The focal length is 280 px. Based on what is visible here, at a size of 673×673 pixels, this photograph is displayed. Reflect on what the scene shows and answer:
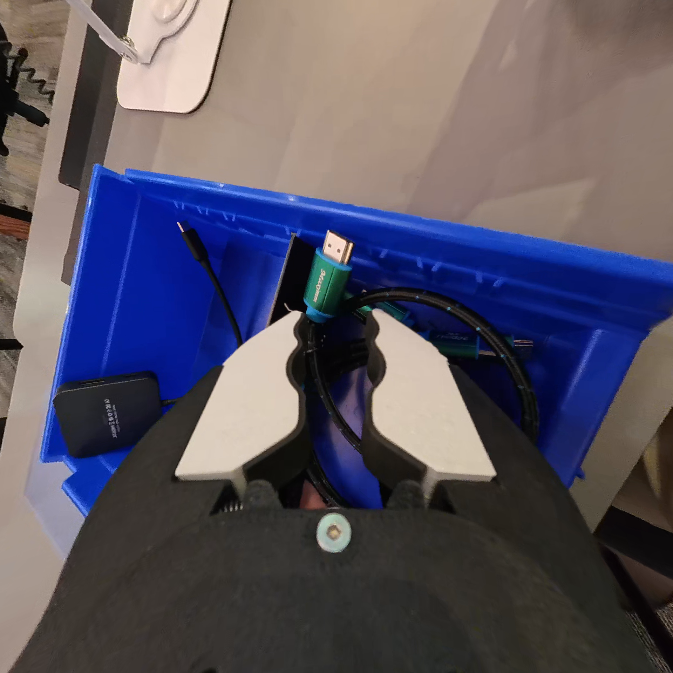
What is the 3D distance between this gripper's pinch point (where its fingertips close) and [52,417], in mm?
220

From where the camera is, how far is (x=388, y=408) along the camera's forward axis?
77 millimetres

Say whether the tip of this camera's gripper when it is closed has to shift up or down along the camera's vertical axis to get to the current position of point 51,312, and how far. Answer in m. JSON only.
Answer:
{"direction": "up", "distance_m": 0.026}

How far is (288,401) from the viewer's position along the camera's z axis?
0.079 m

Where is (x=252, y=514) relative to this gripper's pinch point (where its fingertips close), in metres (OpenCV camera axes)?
(-0.015, 0.043, -0.092)

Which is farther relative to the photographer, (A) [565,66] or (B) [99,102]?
(B) [99,102]

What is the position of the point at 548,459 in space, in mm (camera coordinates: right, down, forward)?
(89, 52, 119)

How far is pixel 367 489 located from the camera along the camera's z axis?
201 mm

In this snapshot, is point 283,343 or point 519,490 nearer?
point 519,490

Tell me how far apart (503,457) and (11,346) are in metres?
1.928

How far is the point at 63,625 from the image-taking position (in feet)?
0.138

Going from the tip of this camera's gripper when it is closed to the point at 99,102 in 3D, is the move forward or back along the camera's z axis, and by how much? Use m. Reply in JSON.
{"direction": "forward", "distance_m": 0.226}

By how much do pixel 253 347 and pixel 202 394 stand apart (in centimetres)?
2.5

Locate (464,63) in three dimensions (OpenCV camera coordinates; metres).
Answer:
(0.082, -0.174, 0.179)

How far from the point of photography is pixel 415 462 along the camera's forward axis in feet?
0.209

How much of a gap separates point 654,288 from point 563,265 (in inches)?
0.82

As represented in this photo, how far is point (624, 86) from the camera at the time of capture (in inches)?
5.75

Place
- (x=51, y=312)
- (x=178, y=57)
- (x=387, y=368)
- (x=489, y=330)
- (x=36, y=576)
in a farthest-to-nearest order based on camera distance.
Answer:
(x=36, y=576) → (x=51, y=312) → (x=178, y=57) → (x=489, y=330) → (x=387, y=368)

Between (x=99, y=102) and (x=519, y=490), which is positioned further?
(x=99, y=102)

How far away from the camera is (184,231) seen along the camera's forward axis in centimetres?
19.9

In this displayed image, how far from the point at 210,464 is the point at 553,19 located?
0.274 metres

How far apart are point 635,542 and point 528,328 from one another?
0.885ft

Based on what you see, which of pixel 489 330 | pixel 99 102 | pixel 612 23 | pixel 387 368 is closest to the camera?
pixel 387 368

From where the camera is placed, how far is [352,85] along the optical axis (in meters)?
0.213

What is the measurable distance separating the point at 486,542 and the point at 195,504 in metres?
0.054

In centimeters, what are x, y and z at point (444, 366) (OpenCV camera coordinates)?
(3.5, 1.0, 9.1)

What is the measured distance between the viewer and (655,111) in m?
0.141
